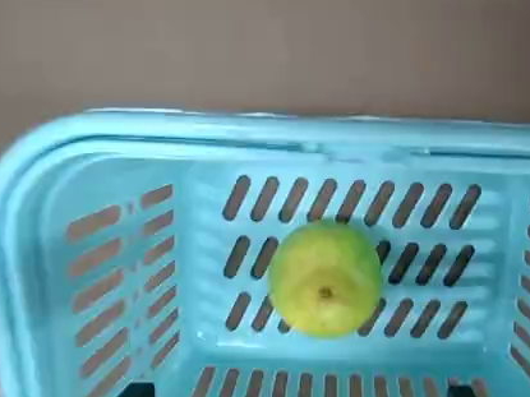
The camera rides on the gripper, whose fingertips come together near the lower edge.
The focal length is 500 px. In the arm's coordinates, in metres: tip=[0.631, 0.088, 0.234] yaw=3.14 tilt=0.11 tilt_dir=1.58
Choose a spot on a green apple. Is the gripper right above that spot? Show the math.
Green apple: at (325, 277)
Where the gripper would land: (321, 246)
Gap right in the image ≈ 0.002 m
Gap up in the image ≈ -0.019 m
Image right, in the arm's axes = (cos(yaw), sin(yaw)) = (cos(3.14), sin(3.14)) = (-1.000, 0.002)
Image up, in the arm's axes = (-sin(yaw), cos(yaw)) = (-0.002, -1.000)
Move = gap right × image right + gap up × image up = 0.002 × (-1.000, 0.002) + (-0.019) × (-0.002, -1.000) = (-0.002, 0.019) m
Target = tip + move = (0.631, 0.088) + (-0.002, 0.019) = (0.629, 0.107) m
Length of the move = √((-0.002)² + 0.019²) = 0.019 m
Lined up (within 0.02 m)? 0.019 < 0.02, so yes
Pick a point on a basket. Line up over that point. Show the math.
Basket: at (328, 133)
Where the gripper would land: (321, 246)
Gap right in the image ≈ 0.008 m
Gap up in the image ≈ 0.078 m
Image right, in the arm's axes = (cos(yaw), sin(yaw)) = (cos(3.14), sin(3.14)) = (-1.000, 0.002)
Image up, in the arm's axes = (-sin(yaw), cos(yaw)) = (-0.002, -1.000)
Move = gap right × image right + gap up × image up = 0.008 × (-1.000, 0.002) + 0.078 × (-0.002, -1.000) = (-0.008, -0.078) m
Target = tip + move = (0.631, 0.088) + (-0.008, -0.078) = (0.623, 0.010) m
Length of the move = √((-0.008)² + (-0.078)²) = 0.078 m
Lined up already (within 0.02 m)? 0.078 ≥ 0.02, so no
